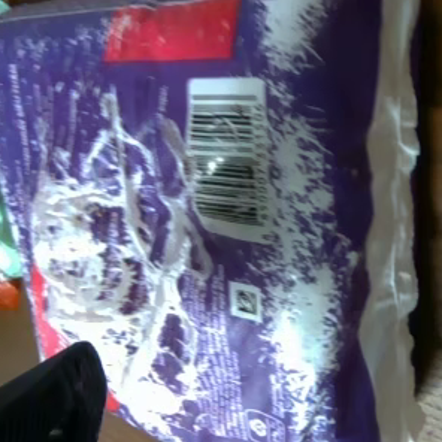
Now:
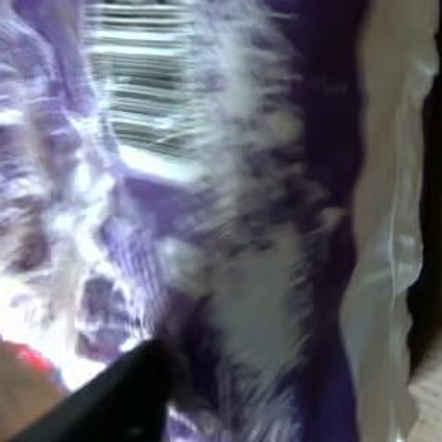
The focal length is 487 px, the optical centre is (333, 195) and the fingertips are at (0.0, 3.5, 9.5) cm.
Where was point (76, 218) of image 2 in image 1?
[165, 271]
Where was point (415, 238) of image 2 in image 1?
[411, 274]
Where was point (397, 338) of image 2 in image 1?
[403, 354]
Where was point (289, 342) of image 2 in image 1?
[325, 353]
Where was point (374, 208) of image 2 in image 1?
[380, 252]
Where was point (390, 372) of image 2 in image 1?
[399, 381]
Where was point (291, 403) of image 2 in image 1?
[327, 404]
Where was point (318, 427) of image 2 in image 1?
[350, 422]
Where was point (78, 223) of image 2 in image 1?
[166, 275]
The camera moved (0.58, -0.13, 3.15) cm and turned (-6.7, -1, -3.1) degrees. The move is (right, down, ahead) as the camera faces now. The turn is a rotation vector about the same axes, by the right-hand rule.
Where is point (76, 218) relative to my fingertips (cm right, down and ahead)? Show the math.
Match in image 1: (165, 271)
Lens distortion: small
Without the rotation = (165, 271) rotated by (6.7, 1, 3.1) degrees = (174, 204)
Shift in x = 174 - 76 = 98 px
Pixels from centre = 174 - 333 = -159 px
Depth = (focal length * move right - pixels from centre * move ahead) / shift = (487 * 0.58 - (-159) * 3.15) / 98 = (282.46 - (-500.85)) / 98 = 783.31 / 98 = 8.0 cm
Right of the camera = (x - centre x) * depth / focal length = (76 - 333) * 8.0 / 487 = -4.2 cm
Down from the camera = (y - centre y) * depth / focal length = (218 - 195) * 8.0 / 487 = 0.4 cm
Offset = (right, down, depth) - fingertips = (-4.2, 0.4, 8.0) - (0.0, 3.5, 9.5) = (-4.2, -3.1, -1.5) cm
Would the fingertips close on that exact spot? no
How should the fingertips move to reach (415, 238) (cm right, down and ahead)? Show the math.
Match in image 1: (411, 274)
Lens distortion: small
Without the rotation = (411, 274) rotated by (6.7, 1, 3.1) degrees = (416, 221)
Shift in y = 221 - 238 = -17 px
Pixels from centre = 221 - 195 = 26 px
Depth = (focal length * move down - pixels from centre * move ahead) / shift = (487 * (-0.13) - 26 * 3.15) / (-17) = (-63.31 - 81.9) / (-17) = -145.21 / (-17) = 8.5 cm
Right of the camera = (x - centre x) * depth / focal length = (415 - 333) * 8.5 / 487 = 1.4 cm
Down from the camera = (y - centre y) * depth / focal length = (238 - 195) * 8.5 / 487 = 0.8 cm
Offset = (right, down, depth) - fingertips = (1.4, 0.8, 8.5) - (0.0, 3.5, 9.5) = (1.4, -2.7, -1.0) cm
Would the fingertips close on that exact spot? no
